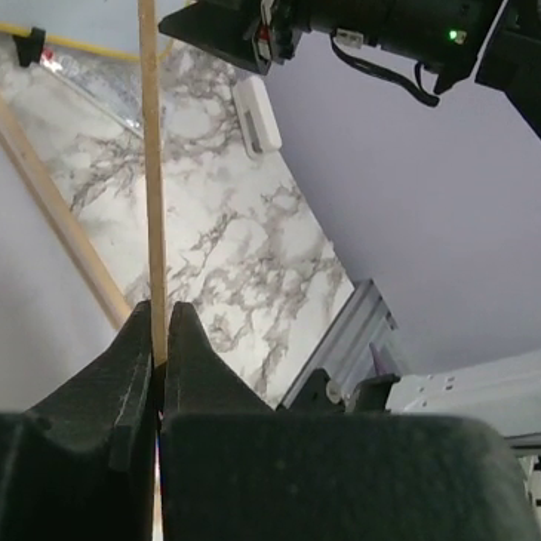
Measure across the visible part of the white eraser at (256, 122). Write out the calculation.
Real size: about 10.0 cm
Edge pixels: (244, 81), (266, 152)
Apparent size = sqrt((266 - 244)^2 + (152 - 81)^2) = 74 px
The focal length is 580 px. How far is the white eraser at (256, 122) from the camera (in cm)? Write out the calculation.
Depth = focal length * real size / apparent size = 580 * 10.0 / 74 = 78.4 cm
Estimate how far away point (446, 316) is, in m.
0.834
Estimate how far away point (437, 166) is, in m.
0.746
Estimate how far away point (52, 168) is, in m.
0.545
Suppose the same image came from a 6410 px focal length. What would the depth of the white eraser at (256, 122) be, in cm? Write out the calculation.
Depth = focal length * real size / apparent size = 6410 * 10.0 / 74 = 866.2 cm
